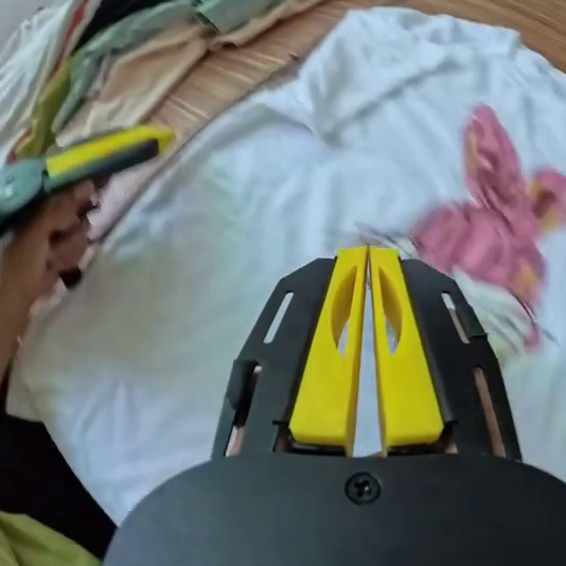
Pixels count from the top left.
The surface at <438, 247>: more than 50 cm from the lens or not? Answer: no
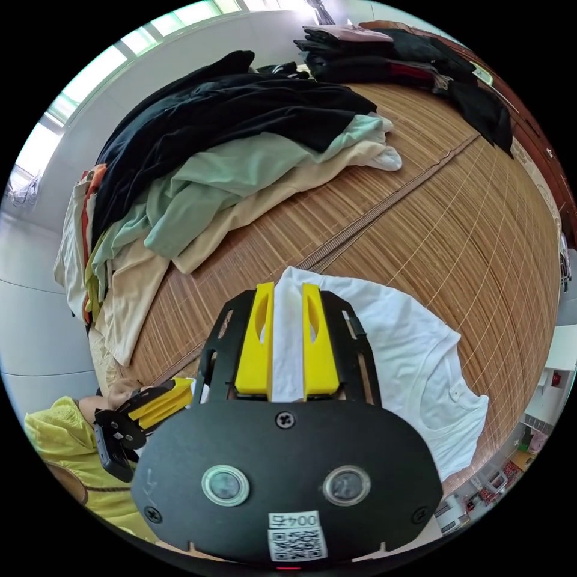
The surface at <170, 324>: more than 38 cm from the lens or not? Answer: no
